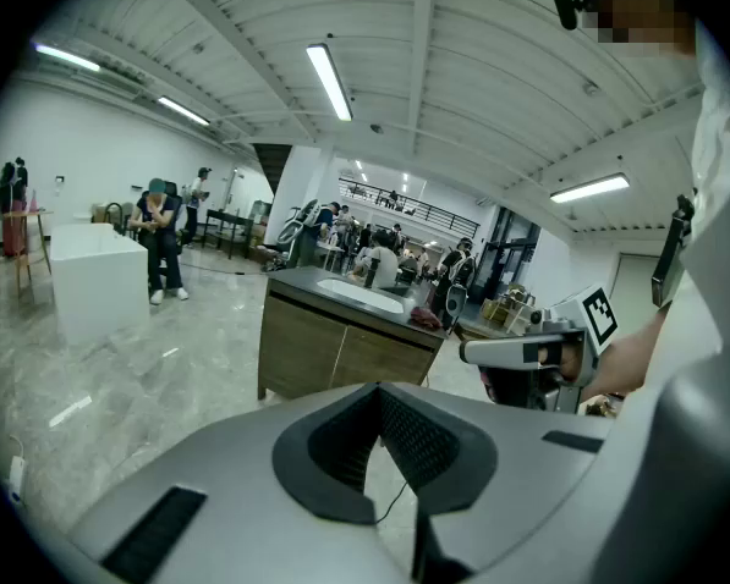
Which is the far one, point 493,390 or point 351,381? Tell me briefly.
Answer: Point 351,381, by depth.
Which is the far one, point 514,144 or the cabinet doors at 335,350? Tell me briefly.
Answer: Point 514,144, by depth.
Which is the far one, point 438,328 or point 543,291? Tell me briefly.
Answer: Point 543,291, by depth.
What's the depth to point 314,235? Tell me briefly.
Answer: Estimated at 2911 millimetres.
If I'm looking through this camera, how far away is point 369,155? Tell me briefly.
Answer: Somewhere near 3207 millimetres.
